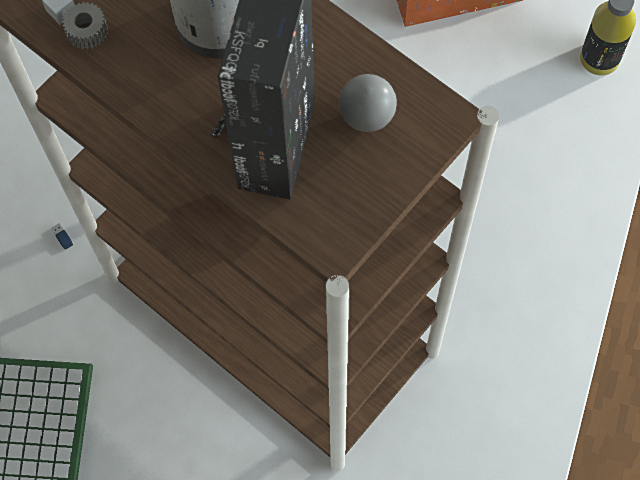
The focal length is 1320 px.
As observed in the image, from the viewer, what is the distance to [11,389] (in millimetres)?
1572

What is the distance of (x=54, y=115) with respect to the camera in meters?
1.180

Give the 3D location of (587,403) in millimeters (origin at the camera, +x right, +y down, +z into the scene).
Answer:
(504, 308, 2486)

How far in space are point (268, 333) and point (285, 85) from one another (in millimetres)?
477

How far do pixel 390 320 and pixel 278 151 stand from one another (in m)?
0.407

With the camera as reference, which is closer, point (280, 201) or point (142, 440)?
point (280, 201)

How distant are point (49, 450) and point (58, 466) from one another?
2.2 cm

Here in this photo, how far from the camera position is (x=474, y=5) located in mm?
1752

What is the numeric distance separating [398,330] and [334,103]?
0.476 metres

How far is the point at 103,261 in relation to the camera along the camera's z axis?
156.2 cm

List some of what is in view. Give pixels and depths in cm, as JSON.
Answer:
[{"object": "box", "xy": [268, 92], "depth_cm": 82.1}, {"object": "gear", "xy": [81, 18], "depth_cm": 102.6}]

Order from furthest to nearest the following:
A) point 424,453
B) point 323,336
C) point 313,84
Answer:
point 424,453 > point 323,336 > point 313,84

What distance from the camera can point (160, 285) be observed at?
4.776 ft

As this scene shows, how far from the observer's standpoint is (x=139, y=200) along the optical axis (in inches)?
51.94

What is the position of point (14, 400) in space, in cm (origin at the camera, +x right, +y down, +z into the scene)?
(-36.3, 19.1, 157.0)

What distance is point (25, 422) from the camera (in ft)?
5.110

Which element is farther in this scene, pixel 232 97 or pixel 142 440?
pixel 142 440

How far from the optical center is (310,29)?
0.895 metres
